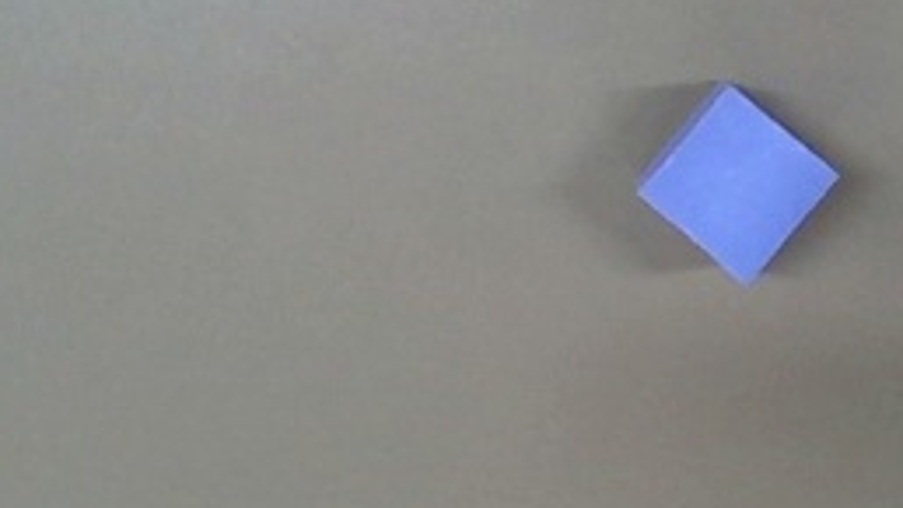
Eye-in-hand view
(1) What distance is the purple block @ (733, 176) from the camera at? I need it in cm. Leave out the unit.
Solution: 56
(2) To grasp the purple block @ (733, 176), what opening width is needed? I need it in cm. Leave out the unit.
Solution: 6
